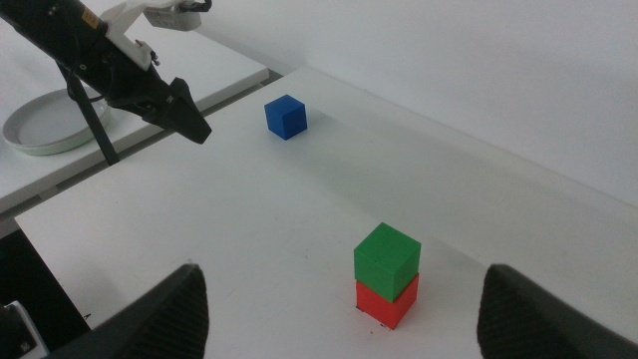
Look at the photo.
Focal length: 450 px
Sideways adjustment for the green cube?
6.5 cm to the right

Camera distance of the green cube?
45.6 cm

